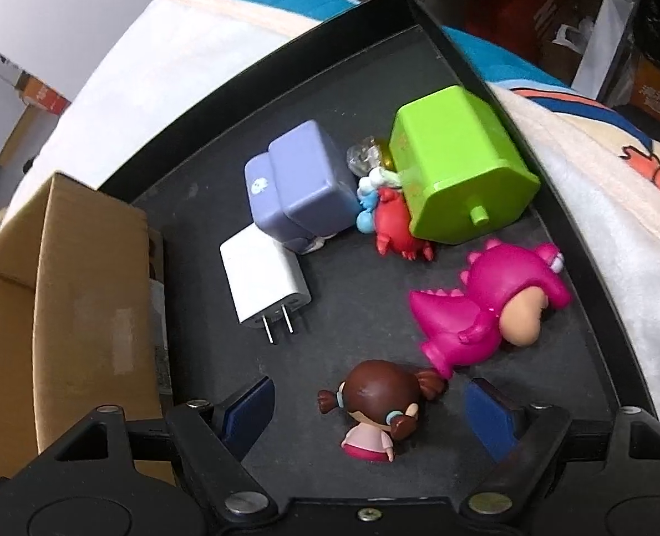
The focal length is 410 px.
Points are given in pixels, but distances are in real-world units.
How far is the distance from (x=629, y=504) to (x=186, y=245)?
0.246m

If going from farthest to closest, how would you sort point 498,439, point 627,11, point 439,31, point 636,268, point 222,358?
point 627,11
point 222,358
point 439,31
point 636,268
point 498,439

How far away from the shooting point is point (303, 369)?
0.606 feet

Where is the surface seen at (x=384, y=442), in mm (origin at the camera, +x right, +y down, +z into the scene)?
(19, 63, 139)

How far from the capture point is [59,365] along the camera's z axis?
146 millimetres

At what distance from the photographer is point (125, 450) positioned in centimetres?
6.9

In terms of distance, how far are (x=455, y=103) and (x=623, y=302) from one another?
3.93 inches

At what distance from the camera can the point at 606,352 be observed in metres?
0.128

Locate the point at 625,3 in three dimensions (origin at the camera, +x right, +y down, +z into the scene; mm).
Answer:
(318, -305, 301)

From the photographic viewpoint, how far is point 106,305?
0.181 m

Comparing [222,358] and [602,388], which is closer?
[602,388]

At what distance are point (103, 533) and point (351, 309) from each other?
0.481 feet

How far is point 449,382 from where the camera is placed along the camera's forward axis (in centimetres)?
15.5

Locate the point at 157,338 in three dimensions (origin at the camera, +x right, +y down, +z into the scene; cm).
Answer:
(-9.4, 3.7, 20.8)

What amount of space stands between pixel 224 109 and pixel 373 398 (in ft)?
0.633

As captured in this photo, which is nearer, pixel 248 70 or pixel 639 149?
pixel 639 149

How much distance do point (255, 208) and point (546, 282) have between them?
118mm

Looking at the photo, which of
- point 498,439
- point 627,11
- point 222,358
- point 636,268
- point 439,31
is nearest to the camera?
point 498,439

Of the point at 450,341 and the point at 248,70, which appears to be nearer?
the point at 450,341

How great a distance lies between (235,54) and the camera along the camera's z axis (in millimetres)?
288

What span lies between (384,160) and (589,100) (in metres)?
0.112

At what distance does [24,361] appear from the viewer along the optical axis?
0.778 feet

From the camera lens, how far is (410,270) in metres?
0.175
